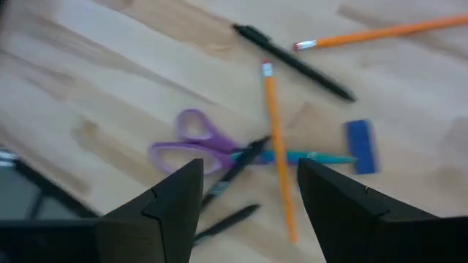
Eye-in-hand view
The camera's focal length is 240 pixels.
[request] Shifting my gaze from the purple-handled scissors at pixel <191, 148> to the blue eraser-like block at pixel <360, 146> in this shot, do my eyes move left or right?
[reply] right
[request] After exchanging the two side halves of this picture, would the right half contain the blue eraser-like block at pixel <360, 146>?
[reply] no
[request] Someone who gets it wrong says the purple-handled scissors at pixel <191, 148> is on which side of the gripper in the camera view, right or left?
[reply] right
